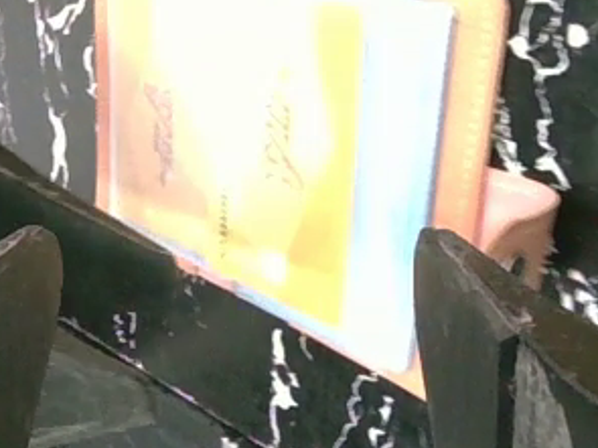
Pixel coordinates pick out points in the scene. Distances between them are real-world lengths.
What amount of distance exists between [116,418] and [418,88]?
100mm

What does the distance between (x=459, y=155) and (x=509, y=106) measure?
0.02 meters

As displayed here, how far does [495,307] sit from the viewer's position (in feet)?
0.34

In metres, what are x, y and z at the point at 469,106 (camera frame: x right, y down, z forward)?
(0.039, -0.027, 0.200)

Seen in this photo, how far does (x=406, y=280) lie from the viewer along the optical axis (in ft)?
0.71

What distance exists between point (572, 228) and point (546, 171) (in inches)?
0.54

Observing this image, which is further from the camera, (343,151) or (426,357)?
(343,151)

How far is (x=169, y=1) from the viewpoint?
0.877ft

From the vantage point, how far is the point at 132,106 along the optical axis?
291 mm

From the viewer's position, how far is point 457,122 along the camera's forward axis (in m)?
0.20

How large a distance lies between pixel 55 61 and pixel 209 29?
10.7 cm

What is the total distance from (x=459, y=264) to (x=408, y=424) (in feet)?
0.44

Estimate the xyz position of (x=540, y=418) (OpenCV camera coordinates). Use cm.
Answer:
(2.2, 1.8, 8.4)

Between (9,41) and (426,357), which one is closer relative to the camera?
(426,357)

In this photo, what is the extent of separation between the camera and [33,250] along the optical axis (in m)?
0.14

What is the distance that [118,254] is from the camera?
0.23 meters

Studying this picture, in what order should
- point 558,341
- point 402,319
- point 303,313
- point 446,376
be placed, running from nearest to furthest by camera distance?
point 558,341, point 446,376, point 402,319, point 303,313

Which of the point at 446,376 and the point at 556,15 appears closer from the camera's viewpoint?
the point at 446,376

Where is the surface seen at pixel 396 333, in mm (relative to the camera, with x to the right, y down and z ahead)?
(24, 27, 225)

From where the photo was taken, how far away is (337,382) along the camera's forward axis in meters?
0.26

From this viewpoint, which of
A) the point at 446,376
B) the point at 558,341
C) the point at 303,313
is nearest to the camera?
the point at 558,341

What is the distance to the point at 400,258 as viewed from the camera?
0.22 meters

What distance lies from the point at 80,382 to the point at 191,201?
0.10m
